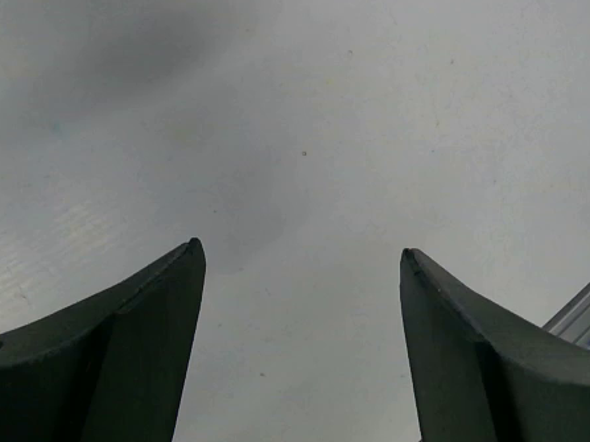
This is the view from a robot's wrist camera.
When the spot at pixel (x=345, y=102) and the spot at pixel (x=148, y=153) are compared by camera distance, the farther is the spot at pixel (x=345, y=102).
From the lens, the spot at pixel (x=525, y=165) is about 402 millimeters away.
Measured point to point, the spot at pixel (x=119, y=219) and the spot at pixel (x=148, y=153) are 36 millimeters apart.
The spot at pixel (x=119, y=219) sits 261 millimeters from the camera.
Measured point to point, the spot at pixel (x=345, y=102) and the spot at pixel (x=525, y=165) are 186 millimeters apart.
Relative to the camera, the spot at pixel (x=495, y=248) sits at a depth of 413 millimeters.
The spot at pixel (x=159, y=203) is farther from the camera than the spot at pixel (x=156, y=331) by 157 millimeters.
